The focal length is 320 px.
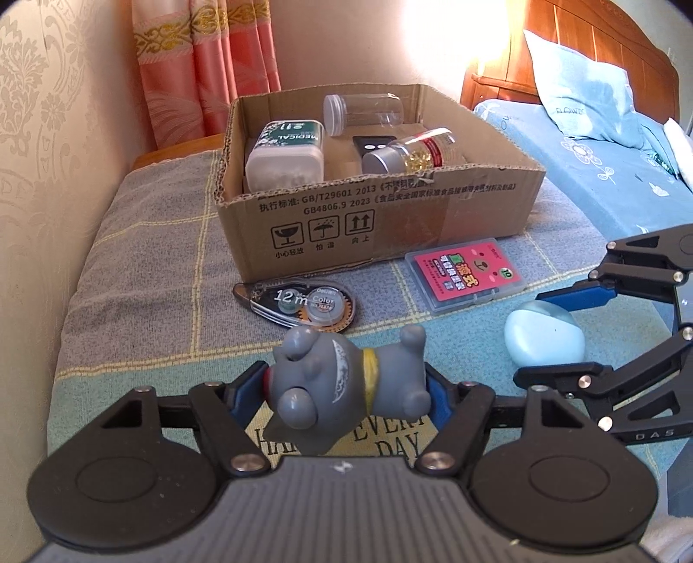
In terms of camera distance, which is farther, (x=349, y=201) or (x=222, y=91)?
(x=222, y=91)

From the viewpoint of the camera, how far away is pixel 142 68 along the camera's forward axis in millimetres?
357

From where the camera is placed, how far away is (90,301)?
0.693 feet

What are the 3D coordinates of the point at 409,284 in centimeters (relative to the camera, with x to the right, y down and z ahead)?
(5.0, -0.5, 23.8)

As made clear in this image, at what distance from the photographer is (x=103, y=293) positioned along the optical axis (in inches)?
8.61

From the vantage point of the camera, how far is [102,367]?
0.186 metres

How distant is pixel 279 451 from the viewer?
161mm

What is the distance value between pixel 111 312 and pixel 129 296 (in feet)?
0.070

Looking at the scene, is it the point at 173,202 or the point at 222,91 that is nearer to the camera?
the point at 173,202

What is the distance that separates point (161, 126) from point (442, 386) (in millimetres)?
587

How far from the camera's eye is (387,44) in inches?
34.25

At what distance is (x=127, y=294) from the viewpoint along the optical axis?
0.713 ft

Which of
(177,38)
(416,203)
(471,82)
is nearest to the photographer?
(416,203)

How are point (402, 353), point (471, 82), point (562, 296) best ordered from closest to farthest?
point (402, 353)
point (562, 296)
point (471, 82)

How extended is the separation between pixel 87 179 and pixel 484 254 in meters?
0.434

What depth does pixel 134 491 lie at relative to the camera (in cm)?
4.3

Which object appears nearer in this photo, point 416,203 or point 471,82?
point 416,203

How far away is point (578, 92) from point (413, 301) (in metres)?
1.169

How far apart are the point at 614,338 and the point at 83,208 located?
0.553 m

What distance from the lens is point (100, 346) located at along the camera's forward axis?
196 millimetres

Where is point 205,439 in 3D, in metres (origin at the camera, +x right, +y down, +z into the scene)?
(-0.034, 0.037, 0.070)

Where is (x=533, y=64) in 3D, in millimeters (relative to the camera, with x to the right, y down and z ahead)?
(662, -784, 762)

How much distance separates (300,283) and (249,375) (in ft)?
0.377
